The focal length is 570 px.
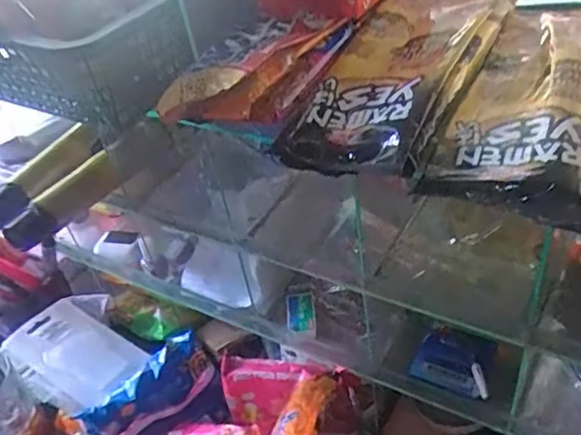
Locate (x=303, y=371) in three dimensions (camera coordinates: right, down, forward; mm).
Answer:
(12, 148, 546)

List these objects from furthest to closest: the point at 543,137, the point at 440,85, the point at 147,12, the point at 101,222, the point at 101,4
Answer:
the point at 101,222
the point at 101,4
the point at 147,12
the point at 440,85
the point at 543,137

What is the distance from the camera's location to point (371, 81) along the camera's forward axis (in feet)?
1.322

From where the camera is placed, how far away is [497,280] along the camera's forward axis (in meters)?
0.591

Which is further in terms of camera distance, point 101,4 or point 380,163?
point 101,4

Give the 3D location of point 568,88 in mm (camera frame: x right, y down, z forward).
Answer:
(180, -84, 366)

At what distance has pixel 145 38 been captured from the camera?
0.425 metres

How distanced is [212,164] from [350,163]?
13.77 inches

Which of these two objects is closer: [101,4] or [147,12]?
[147,12]

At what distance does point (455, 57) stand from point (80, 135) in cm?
38.6

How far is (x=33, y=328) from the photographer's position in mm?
687

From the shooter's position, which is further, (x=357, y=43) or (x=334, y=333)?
(x=334, y=333)

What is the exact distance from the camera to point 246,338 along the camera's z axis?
69.3 cm

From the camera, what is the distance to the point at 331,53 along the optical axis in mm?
446

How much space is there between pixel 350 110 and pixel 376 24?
10.7cm

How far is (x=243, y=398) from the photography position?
0.570 meters

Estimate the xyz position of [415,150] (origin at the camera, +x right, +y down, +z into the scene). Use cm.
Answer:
(7.5, -4.1, 34.3)

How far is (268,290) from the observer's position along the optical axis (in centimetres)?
60.4

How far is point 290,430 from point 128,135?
0.336 m

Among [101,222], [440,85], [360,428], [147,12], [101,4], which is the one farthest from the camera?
[101,222]

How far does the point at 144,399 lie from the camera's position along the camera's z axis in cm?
58.8

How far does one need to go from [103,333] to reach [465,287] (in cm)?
42.3

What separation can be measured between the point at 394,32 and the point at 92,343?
48.5 cm
